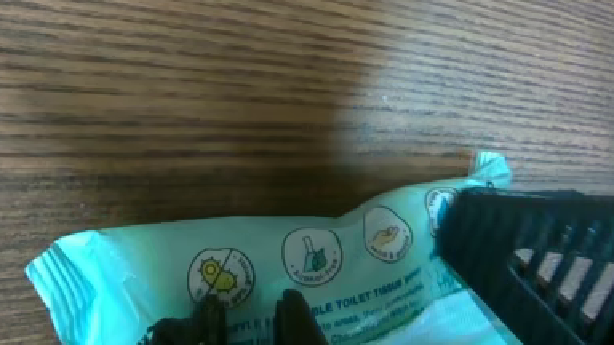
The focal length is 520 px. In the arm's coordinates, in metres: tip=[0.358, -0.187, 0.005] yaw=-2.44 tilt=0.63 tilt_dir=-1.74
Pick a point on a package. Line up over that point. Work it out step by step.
Package: at (120, 278)
Where the gripper would land: (247, 322)
Error right in the picture: about -0.021 m
Error up in the picture: about 0.009 m
Picture right, in the arm's axes = (cos(yaw), sin(yaw)) = (cos(-2.44), sin(-2.44)) = (-0.764, -0.645)
Picture up, in the arm's axes = (-sin(yaw), cos(yaw)) = (0.645, -0.764)
Move = error right * picture right + error up * picture up = -0.021 * (-0.764, -0.645) + 0.009 * (0.645, -0.764) = (0.022, 0.007) m
New position = tip + move = (0.358, -0.187) + (0.022, 0.007) = (0.380, -0.180) m
Distance to move = sqrt(0.022^2 + 0.007^2) = 0.023 m
Lined up before the move (within 0.02 m)? 0.023 >= 0.02, so no
